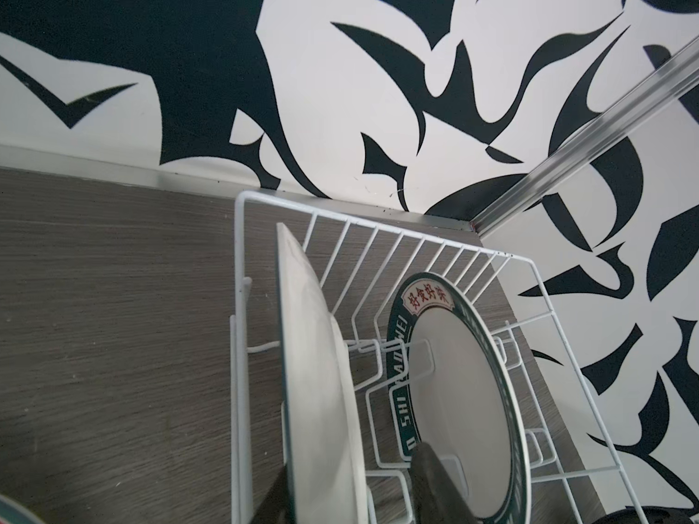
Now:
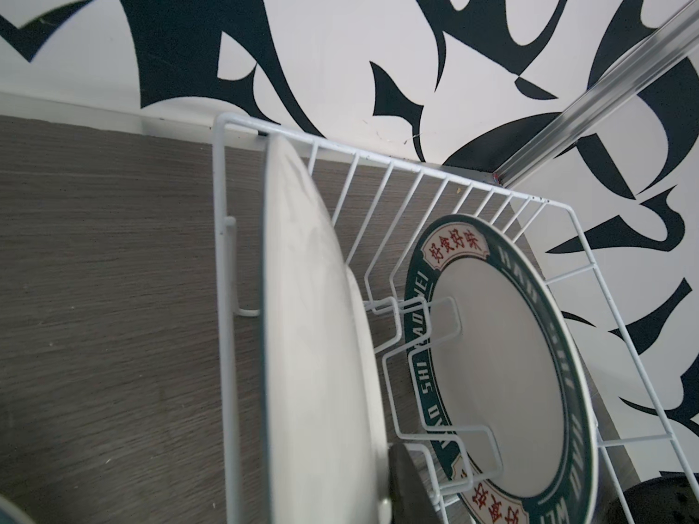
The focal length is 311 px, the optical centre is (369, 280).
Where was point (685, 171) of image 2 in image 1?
[631, 230]
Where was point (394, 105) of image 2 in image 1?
[381, 166]
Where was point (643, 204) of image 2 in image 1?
[599, 256]
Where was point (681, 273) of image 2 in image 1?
[633, 319]
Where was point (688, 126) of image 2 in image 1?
[632, 192]
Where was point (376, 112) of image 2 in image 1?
[365, 171]
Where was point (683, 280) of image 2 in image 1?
[635, 325]
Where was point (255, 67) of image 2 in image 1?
[262, 135]
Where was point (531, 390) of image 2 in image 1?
[486, 422]
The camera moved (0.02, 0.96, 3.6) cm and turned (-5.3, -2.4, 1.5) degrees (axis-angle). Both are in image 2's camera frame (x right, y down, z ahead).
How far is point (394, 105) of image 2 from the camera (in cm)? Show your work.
Same point in image 1: (381, 166)
Lens distortion: small, but non-square pixels can throw off triangulation
Estimated depth ≈ 35.5 cm
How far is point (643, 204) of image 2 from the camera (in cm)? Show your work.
Same point in image 1: (599, 256)
Lens distortion: small
Without the rotation = (599, 256) rotated by (5.3, 2.4, -1.5) degrees = (622, 219)
Disparity in x = 622 − 643 = -21 px
Pixels from centre = 622 − 369 = 253 px
Depth = (focal length × move right − pixels from centre × move ahead) ÷ disparity = (311 × 0.02 − 253 × 3.6) ÷ (-21) = (6.22 − 910.8) ÷ (-21) = -904.58 ÷ (-21) = 43.1 cm
